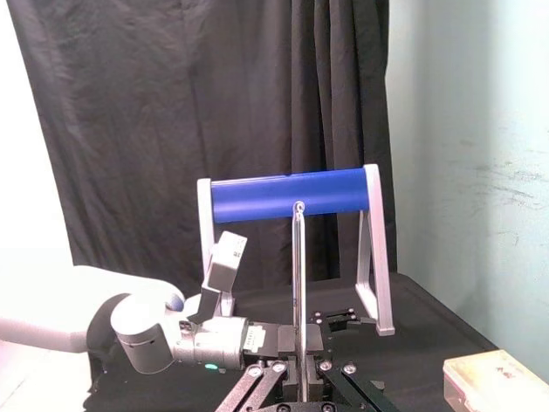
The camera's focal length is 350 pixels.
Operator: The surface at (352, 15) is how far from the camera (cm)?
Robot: 84.7 centimeters
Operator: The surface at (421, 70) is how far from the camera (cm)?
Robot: 109.0 centimeters
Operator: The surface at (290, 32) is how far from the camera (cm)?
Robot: 106.4 centimeters
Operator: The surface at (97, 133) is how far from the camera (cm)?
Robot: 133.1 centimeters
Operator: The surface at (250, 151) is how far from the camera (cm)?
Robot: 123.1 centimeters
